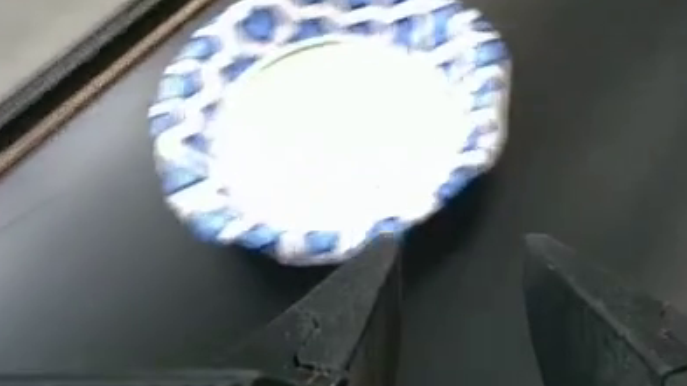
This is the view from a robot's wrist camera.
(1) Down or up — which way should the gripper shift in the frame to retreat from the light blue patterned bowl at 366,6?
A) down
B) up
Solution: A
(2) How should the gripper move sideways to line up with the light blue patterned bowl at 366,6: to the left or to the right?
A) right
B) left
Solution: B
